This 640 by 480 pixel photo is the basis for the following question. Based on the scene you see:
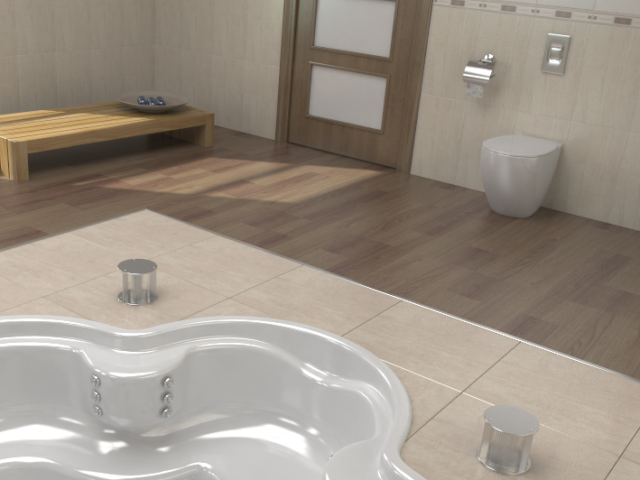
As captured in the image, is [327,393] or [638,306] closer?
[327,393]

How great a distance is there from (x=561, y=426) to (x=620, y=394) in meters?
0.34

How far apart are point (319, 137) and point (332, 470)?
3.45 m

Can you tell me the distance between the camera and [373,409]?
101 inches

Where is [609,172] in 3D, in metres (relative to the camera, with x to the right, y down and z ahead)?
(1.53, -0.35, 4.37)

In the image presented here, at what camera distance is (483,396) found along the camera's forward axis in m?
2.59

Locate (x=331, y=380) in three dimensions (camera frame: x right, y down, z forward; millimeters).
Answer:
(41, 500, 2841)

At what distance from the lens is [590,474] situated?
2.25 meters

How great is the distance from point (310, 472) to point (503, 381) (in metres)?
0.73

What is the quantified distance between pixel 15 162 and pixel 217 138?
1.62 meters

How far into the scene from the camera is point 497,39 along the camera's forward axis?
179 inches

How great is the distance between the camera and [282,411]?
295cm

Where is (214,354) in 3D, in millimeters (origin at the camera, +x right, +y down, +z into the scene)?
(-382, 413, 2865)

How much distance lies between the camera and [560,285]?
3536mm

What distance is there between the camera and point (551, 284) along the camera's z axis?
11.6 ft

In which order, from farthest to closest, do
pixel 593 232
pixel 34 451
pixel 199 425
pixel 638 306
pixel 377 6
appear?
1. pixel 377 6
2. pixel 593 232
3. pixel 638 306
4. pixel 199 425
5. pixel 34 451

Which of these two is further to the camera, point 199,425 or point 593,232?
point 593,232

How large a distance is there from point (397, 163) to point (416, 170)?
5.3 inches

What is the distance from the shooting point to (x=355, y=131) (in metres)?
5.23

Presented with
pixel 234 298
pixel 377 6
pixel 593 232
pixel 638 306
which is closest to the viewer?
pixel 234 298

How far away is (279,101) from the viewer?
5.49 metres

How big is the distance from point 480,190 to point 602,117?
0.81 m

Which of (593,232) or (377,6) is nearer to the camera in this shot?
(593,232)
